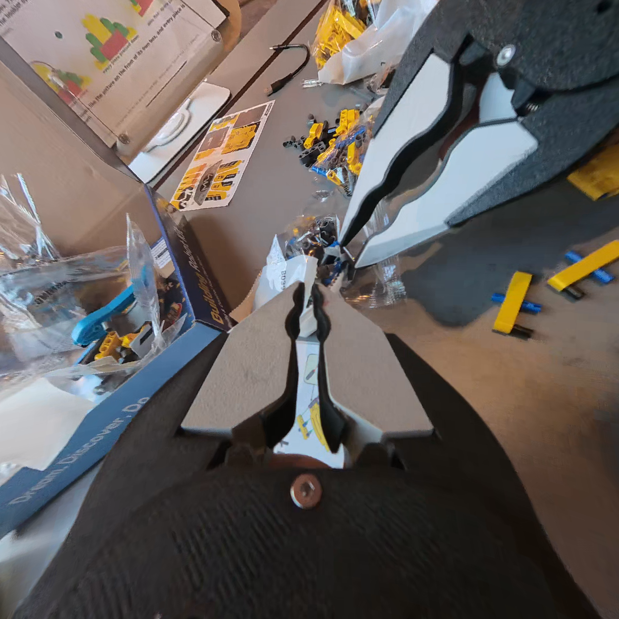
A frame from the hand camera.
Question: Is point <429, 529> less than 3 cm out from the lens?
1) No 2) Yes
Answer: 1) No

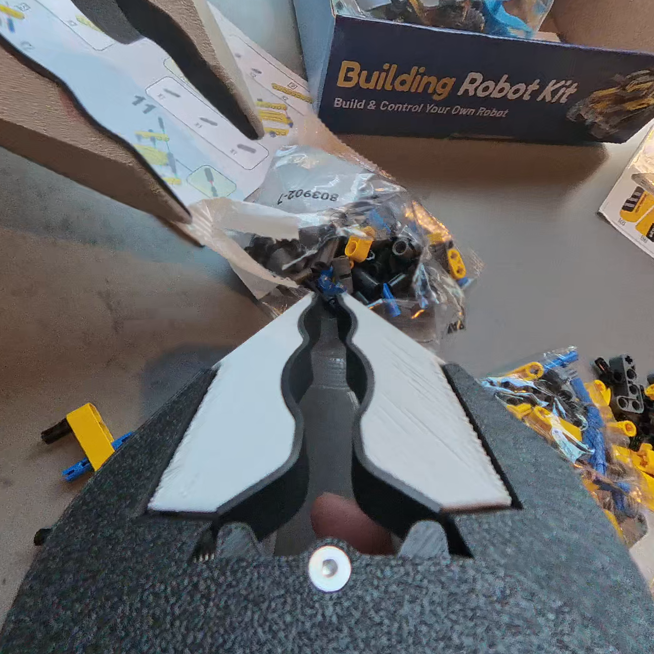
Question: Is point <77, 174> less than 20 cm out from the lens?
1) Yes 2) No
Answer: 1) Yes

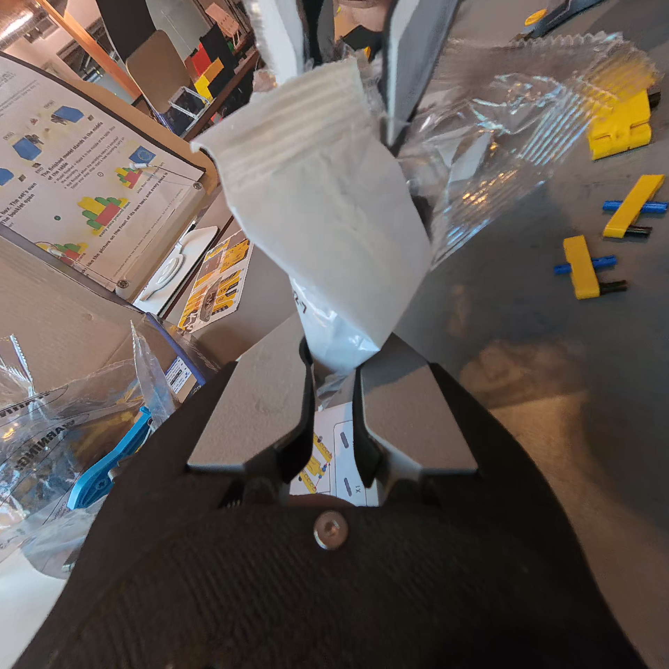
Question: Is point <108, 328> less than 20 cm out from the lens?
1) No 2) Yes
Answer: 1) No

